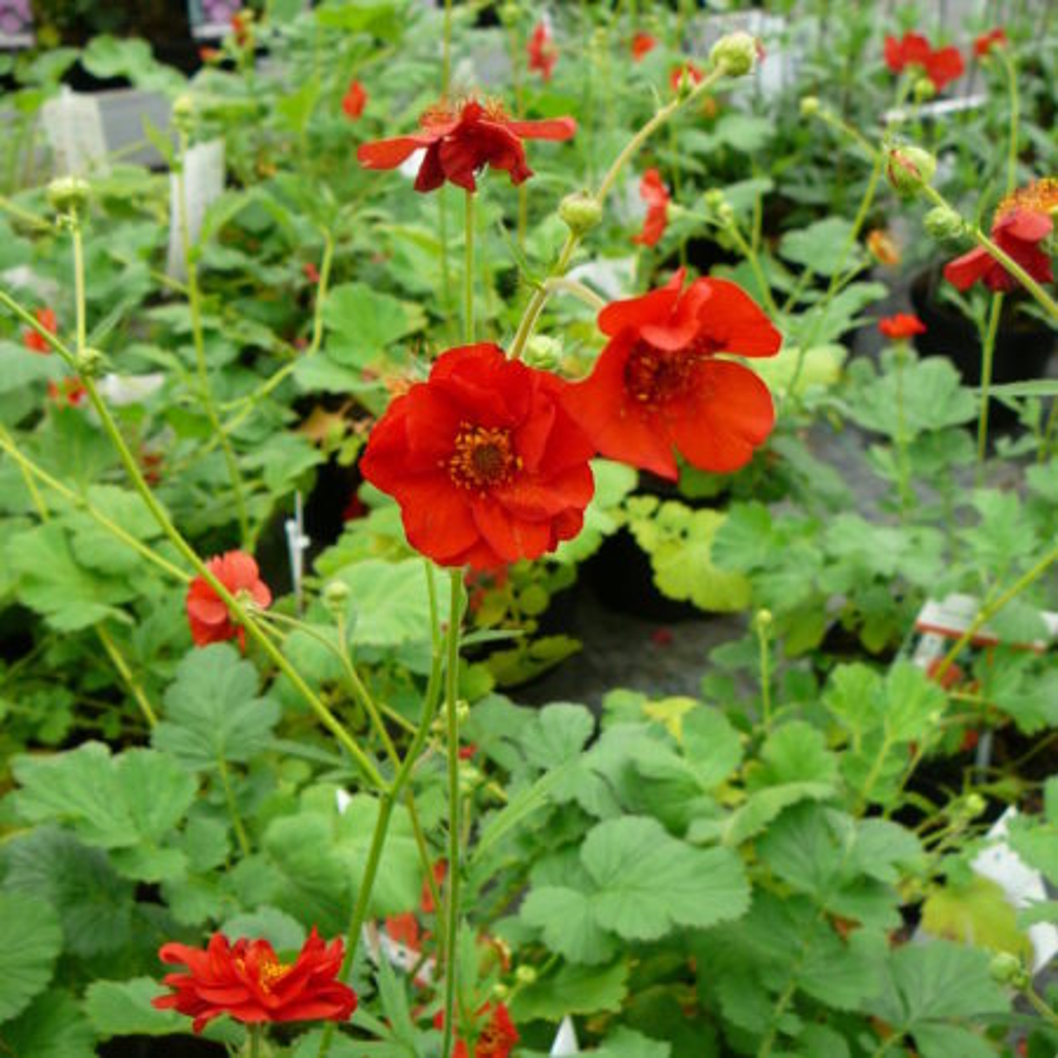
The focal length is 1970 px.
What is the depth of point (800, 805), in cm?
52.5
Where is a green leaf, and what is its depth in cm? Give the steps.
Pixel: (215, 711)
Endpoints: (193, 769), (236, 652)
Apparent size = √((236 - 193)² + (769 - 652)²) = 125 px
Actual size ≈ 3.4 cm
Depth = focal length × actual size / apparent size = 1970 × 3.4 / 125 = 53.6 cm
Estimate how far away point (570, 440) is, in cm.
37.8
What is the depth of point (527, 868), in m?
0.54
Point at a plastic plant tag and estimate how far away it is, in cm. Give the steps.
Pixel: (196, 198)
Endpoints: (172, 276), (212, 139)
Apparent size = √((212 - 172)² + (276 - 139)²) = 143 px
Actual size ≈ 5.6 cm
Depth = focal length × actual size / apparent size = 1970 × 5.6 / 143 = 77.1 cm
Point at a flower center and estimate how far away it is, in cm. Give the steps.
Pixel: (657, 375)
Endpoints: (626, 382), (692, 365)
Apparent size = √((692 - 626)² + (382 - 365)²) = 68 px
Actual size ≈ 1.3 cm
Depth = focal length × actual size / apparent size = 1970 × 1.3 / 68 = 37.7 cm
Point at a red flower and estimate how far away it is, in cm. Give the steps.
Pixel: (483, 461)
Endpoints: (407, 393), (570, 537)
Apparent size = √((570 - 407)² + (537 - 393)²) = 217 px
Actual size ≈ 4.2 cm
Depth = focal length × actual size / apparent size = 1970 × 4.2 / 217 = 38.1 cm
